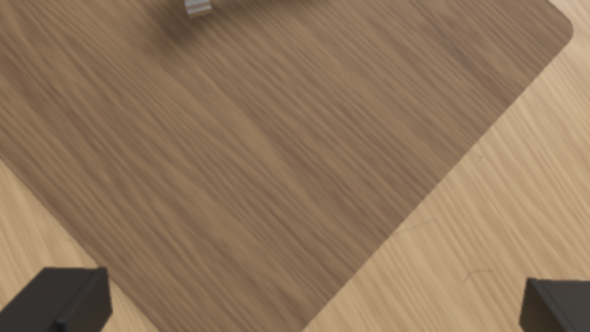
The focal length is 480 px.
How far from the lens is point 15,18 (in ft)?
0.64

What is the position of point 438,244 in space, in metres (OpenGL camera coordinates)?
(0.057, -0.031, -0.190)

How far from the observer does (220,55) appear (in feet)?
0.65

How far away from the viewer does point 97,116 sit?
191mm

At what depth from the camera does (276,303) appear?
0.18 m

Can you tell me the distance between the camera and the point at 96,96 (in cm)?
19.2

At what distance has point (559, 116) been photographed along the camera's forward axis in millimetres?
202

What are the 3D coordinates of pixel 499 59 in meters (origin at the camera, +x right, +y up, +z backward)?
(0.089, 0.046, -0.204)

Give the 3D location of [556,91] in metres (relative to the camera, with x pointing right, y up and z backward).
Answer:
(0.113, 0.032, -0.204)

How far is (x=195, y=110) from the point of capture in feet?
0.63

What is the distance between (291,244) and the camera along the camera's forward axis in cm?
18.7

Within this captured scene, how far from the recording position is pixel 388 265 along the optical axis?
0.617 ft
